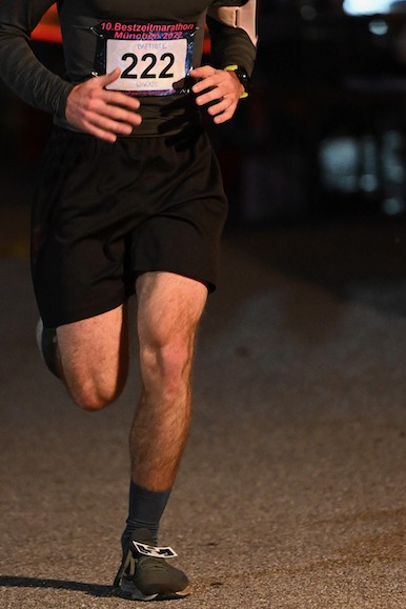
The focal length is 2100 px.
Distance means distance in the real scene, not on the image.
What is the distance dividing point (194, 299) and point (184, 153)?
0.37 meters

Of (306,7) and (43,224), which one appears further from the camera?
(306,7)

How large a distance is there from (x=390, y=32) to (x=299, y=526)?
313 inches

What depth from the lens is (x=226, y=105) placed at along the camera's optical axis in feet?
16.5

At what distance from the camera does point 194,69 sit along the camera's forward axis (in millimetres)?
5100

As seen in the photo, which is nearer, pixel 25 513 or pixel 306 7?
pixel 25 513

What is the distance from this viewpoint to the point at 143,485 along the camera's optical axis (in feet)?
17.4

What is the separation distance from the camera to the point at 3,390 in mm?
8237

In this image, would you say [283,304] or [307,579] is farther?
[283,304]

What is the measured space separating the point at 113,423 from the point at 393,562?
2.23 meters

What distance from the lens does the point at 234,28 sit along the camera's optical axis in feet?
17.7

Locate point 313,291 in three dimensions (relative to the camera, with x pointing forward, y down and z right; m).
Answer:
(10.11, -0.06, 0.53)

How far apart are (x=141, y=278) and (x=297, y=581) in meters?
0.91

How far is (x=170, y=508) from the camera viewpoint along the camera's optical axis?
632 cm

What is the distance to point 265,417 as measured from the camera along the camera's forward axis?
758cm

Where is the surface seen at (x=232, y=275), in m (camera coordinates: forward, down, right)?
(10.69, -0.15, 0.15)

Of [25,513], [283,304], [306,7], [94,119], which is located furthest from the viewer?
[306,7]

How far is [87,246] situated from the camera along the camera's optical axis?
5176mm

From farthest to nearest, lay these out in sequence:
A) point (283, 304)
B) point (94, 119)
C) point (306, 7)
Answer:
point (306, 7) → point (283, 304) → point (94, 119)

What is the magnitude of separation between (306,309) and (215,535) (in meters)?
3.75

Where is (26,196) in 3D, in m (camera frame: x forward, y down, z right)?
(14.03, -0.72, -1.18)

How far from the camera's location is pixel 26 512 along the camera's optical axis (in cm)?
635

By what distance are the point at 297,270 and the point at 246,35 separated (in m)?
5.38
